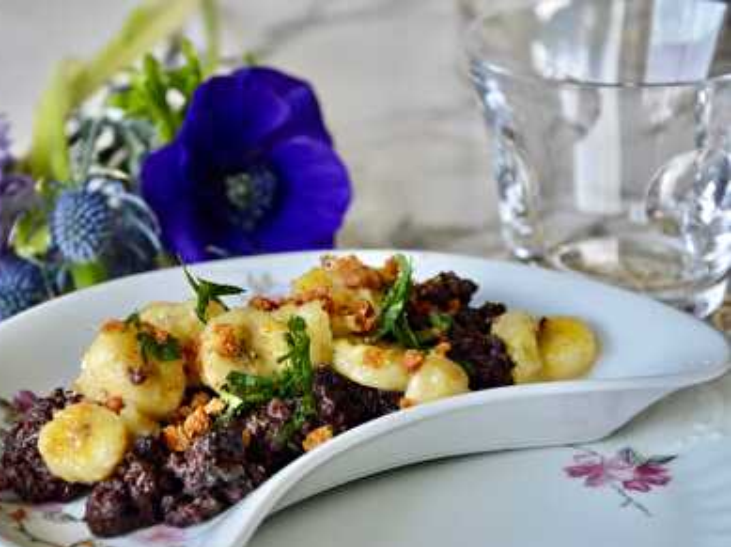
Prompt: Does the purple anemone flower @ x=248, y=170 appear deeper in the image than the banana slice @ x=130, y=373?
Response: yes

Prompt: How far does the camera sit from pixel x=639, y=420, in m?
Response: It's 0.57 m away.

Prompt: Figure out whether the blue thistle flower @ x=106, y=228 or the mint sprig @ x=279, y=384 is nearer the camera.
Response: Going with the mint sprig.

Prompt: distance camera pixel x=545, y=348
Answer in m.
Response: It's roughly 0.57 m from the lens.

Prompt: Please give distance of the purple anemone flower @ x=248, y=170 from the mint sprig @ x=279, y=384. Answer in m.
Response: Roughly 0.19 m in a straight line.

Prompt: What is the true 3D distance from the blue thistle flower @ x=106, y=228 to the banana slice @ x=130, y=373, in m?
Response: Approximately 0.16 m.

